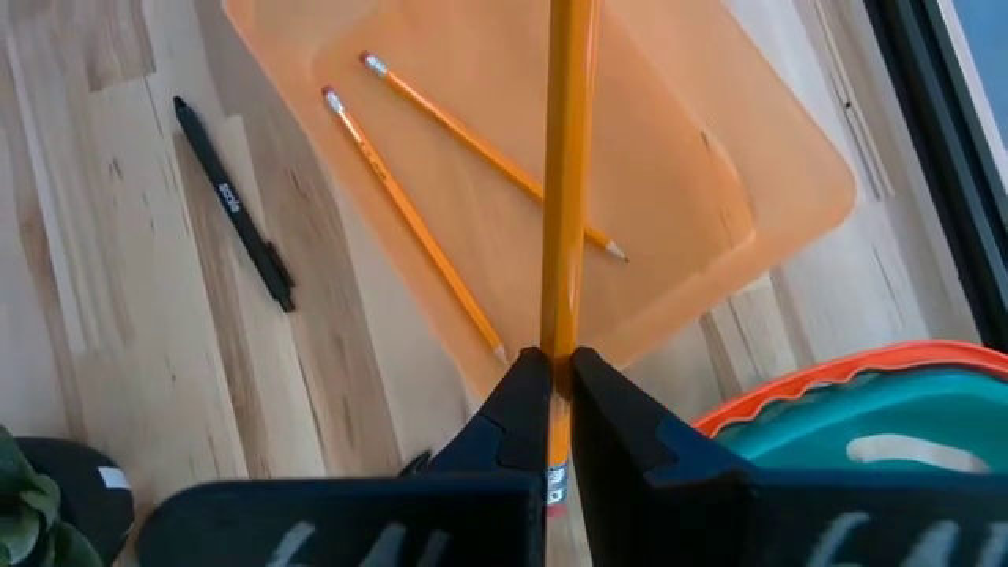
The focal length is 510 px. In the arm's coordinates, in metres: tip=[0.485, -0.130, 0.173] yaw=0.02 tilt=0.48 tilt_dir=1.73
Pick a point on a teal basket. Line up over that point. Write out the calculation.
Teal basket: pixel (882, 433)
Spot straight below the gripper: (557, 354)
Offset right in the image ≈ 0.169 m
Offset up in the image ≈ -0.041 m
Image right, in the arm's axes = (cos(yaw), sin(yaw)) = (cos(0.02), sin(0.02)) = (1.000, 0.020)
Image up, in the arm's axes = (-sin(yaw), cos(yaw)) = (-0.020, 1.000)
Move = offset right × image right + offset up × image up = 0.169 × (1.000, 0.020) + (-0.041) × (-0.020, 1.000) = (0.170, -0.038) m
Goal = tip + move = (0.485, -0.130) + (0.170, -0.038) = (0.655, -0.168) m
Distance to move = √(0.170² + (-0.038)²) = 0.174 m
Lined up before the move (within 0.02 m)? 0.174 ≥ 0.02, so no
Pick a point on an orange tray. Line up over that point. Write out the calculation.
Orange tray: pixel (758, 142)
Spot straight below the gripper: (557, 354)
Offset right in the image ≈ 0.108 m
Offset up in the image ≈ 0.113 m
Image right, in the arm's axes = (cos(yaw), sin(yaw)) = (cos(0.02), sin(0.02)) = (1.000, 0.020)
Image up, in the arm's axes = (-sin(yaw), cos(yaw)) = (-0.020, 1.000)
Move = offset right × image right + offset up × image up = 0.108 × (1.000, 0.020) + 0.113 × (-0.020, 1.000) = (0.106, 0.115) m
Goal = tip + move = (0.485, -0.130) + (0.106, 0.115) = (0.591, -0.015) m
Distance to move = √(0.106² + 0.115²) = 0.156 m
Lined up before the move (within 0.02 m)? 0.156 ≥ 0.02, so no
